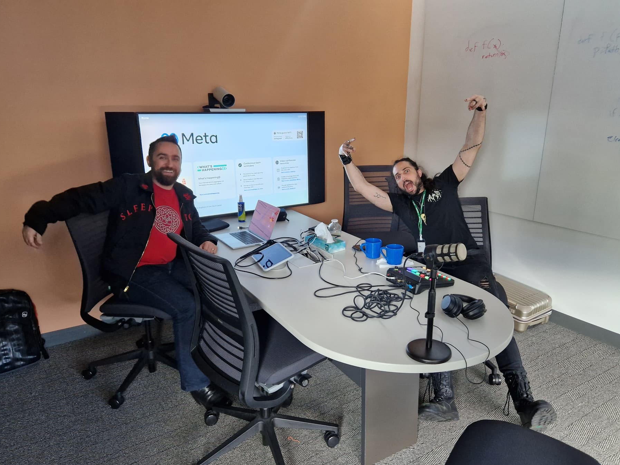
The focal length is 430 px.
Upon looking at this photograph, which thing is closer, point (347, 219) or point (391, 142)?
point (347, 219)

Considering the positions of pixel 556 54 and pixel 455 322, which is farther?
pixel 556 54

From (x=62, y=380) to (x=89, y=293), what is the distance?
0.74 m

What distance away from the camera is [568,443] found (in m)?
1.95

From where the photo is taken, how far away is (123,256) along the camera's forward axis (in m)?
2.26

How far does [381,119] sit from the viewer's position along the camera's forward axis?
12.7ft

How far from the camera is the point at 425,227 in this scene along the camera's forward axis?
2.57 m

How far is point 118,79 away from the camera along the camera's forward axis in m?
2.77

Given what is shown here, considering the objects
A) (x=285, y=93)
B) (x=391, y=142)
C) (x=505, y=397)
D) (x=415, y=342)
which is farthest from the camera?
(x=391, y=142)

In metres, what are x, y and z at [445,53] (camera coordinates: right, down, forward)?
(1.12, -1.47, 3.56)

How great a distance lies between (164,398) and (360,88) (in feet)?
9.18

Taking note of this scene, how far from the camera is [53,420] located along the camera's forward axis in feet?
7.14

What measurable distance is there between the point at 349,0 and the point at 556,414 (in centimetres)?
318

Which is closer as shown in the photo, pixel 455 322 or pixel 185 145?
pixel 455 322

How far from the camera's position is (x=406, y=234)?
311cm

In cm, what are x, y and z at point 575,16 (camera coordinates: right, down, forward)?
(162, -132, 261)

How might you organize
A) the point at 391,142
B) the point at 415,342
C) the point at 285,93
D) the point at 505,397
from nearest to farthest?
1. the point at 415,342
2. the point at 505,397
3. the point at 285,93
4. the point at 391,142

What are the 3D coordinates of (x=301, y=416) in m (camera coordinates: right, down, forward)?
(-0.04, 0.94, 2.17)

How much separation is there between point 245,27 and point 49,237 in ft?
6.36

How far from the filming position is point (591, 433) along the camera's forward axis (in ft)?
6.50

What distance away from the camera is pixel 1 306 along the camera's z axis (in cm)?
262

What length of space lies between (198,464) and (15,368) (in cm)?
154

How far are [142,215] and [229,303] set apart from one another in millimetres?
1072
